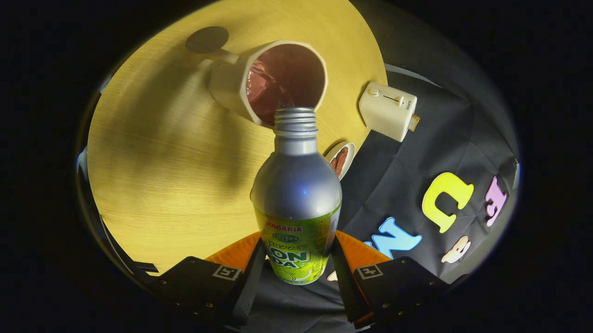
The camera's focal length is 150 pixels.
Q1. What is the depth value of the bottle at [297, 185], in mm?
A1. 81 millimeters.

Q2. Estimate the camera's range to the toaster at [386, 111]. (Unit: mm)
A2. Depth: 359 millimeters.

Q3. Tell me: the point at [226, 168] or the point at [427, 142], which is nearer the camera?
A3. The point at [226, 168] sits closer.

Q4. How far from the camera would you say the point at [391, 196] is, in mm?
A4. Depth: 642 millimeters.

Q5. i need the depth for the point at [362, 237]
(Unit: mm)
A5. 686 millimeters or so.

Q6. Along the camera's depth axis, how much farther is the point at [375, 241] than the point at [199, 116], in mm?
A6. Estimated 488 millimeters.

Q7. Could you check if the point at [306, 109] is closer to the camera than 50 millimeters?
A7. nope

